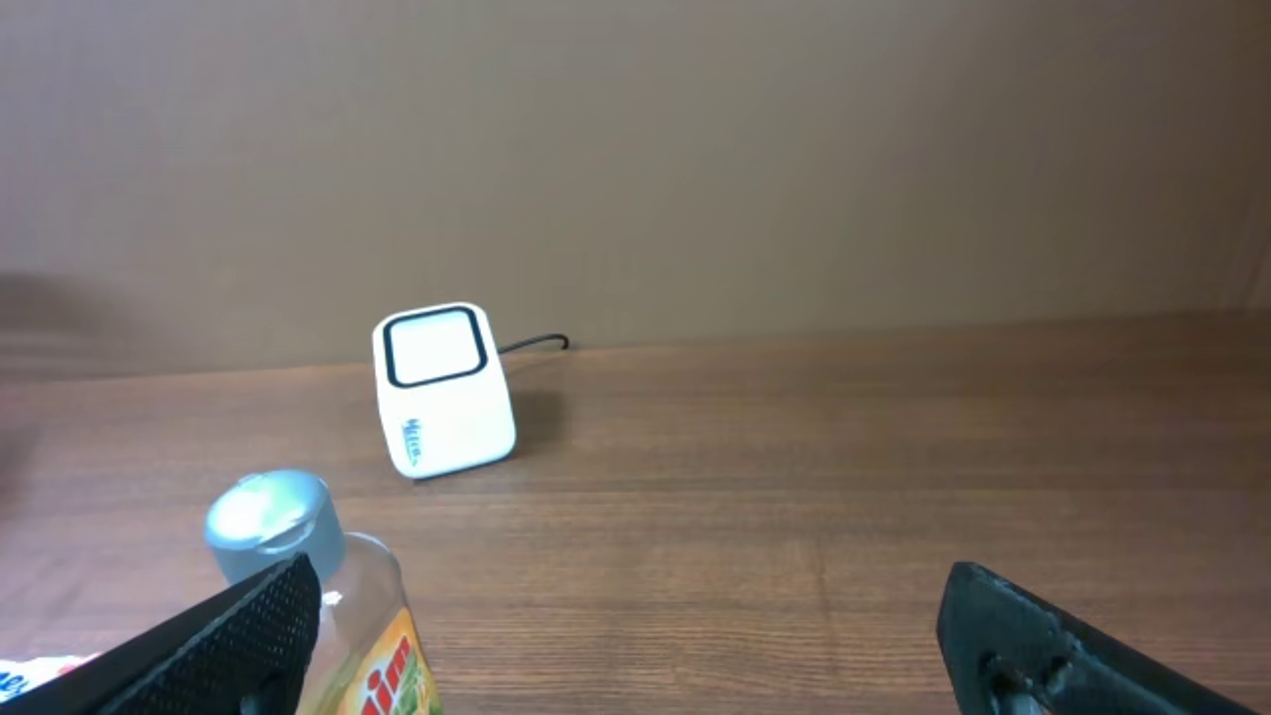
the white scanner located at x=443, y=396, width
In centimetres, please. 8.9 centimetres
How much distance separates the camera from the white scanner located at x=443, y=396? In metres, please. 0.450 metres
